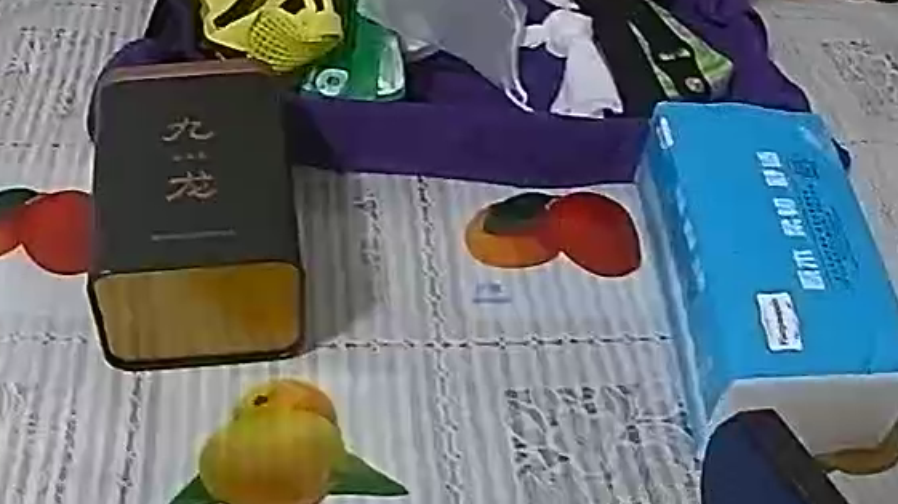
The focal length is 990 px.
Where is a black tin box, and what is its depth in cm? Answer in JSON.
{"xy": [191, 213], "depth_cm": 37.0}
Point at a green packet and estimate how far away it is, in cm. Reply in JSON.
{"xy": [357, 60], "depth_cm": 48.7}
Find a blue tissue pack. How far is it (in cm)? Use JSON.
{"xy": [785, 260], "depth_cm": 35.7}
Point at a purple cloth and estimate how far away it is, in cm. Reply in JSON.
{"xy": [458, 133], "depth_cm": 45.9}
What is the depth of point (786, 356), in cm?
32.6
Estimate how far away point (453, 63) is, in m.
0.535
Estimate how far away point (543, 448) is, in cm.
36.3
